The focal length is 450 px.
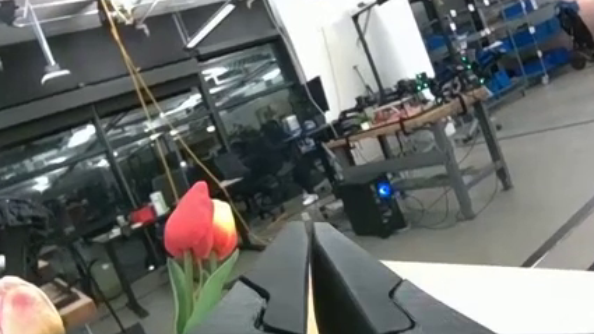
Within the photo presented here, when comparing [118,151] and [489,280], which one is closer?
[489,280]

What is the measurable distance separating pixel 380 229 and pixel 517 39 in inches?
140.95

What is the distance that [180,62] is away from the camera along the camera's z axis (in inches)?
192.12

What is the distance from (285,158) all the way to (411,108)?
1954 millimetres

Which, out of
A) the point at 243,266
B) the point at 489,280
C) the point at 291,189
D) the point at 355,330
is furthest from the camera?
the point at 291,189

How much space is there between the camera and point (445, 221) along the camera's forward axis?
3.53 m

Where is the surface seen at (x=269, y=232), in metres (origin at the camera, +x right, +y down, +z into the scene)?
(-0.312, 0.718, 4.960)

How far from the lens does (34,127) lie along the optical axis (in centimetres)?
418.9

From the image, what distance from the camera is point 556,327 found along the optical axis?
0.29 m

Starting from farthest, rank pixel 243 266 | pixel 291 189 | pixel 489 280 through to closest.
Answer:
1. pixel 291 189
2. pixel 243 266
3. pixel 489 280

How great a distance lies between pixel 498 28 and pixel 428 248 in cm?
378.4

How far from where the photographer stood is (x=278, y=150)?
524.7cm

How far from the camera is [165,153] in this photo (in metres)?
4.73

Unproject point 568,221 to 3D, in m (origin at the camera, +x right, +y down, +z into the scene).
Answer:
(1.608, 0.324, 2.754)

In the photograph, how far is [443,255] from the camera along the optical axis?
2965 millimetres

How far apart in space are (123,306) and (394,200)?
9.115 ft

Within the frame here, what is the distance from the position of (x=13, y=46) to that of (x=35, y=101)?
528 millimetres

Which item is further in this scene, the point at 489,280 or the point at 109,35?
the point at 109,35

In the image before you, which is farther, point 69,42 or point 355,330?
point 69,42

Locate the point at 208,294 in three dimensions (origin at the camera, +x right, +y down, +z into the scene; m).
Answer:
(-0.054, 0.077, 0.273)

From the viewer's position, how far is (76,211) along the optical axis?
169.12 inches

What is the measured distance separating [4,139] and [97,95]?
925 mm

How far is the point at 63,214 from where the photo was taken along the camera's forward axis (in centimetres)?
424.4
